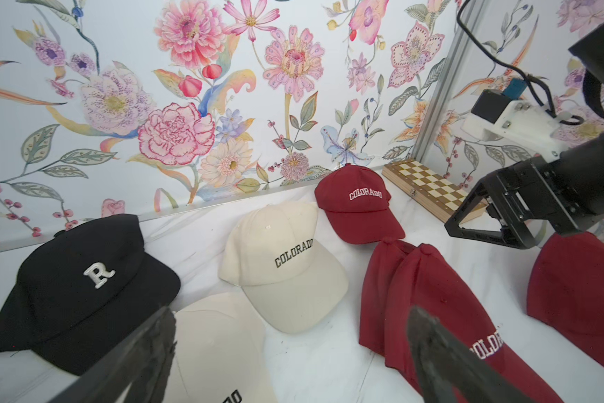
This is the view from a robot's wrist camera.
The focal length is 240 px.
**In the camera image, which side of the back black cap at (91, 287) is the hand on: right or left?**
right

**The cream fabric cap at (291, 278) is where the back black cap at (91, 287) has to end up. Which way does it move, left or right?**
right

